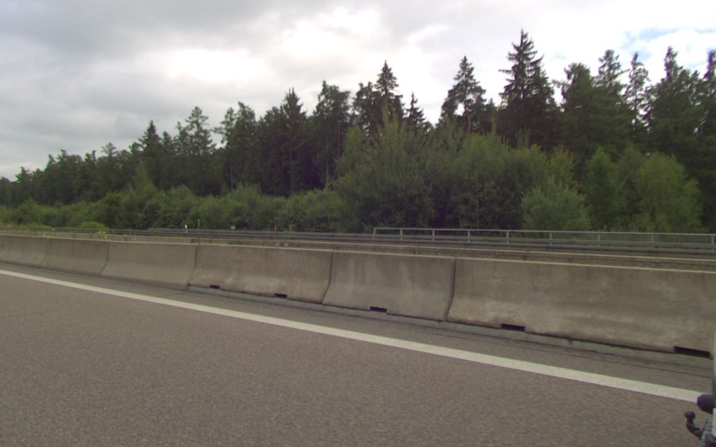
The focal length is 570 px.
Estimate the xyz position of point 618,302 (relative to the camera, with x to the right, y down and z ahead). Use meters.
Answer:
(1.04, 0.31, 2.32)

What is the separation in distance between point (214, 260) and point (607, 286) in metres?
8.83

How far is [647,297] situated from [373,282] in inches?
230

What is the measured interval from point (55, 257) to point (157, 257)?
5.08 metres

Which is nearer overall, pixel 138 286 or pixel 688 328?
pixel 688 328

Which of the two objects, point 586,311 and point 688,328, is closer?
point 688,328

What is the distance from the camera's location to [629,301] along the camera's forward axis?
2300 mm

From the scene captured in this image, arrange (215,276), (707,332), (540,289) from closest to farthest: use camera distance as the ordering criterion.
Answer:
(707,332)
(540,289)
(215,276)

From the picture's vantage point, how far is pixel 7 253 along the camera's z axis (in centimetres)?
1721

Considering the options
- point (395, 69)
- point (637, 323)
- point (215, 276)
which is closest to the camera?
point (637, 323)

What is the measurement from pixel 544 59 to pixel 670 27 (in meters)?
0.50

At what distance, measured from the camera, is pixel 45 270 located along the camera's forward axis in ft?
48.6

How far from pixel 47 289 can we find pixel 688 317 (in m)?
12.1

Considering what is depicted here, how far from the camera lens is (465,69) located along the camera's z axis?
2766 mm

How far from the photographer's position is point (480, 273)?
269cm

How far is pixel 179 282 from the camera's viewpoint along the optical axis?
35.4 ft

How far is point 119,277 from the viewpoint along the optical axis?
12.4 metres

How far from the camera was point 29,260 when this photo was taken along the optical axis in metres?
15.8

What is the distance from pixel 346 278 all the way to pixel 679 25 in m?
6.48

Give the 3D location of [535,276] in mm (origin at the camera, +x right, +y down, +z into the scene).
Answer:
(777, 226, 2529)

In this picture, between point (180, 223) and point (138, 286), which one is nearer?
point (138, 286)

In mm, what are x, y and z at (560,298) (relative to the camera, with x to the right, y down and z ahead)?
(871, 310, 2482)

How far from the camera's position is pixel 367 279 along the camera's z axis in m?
8.05
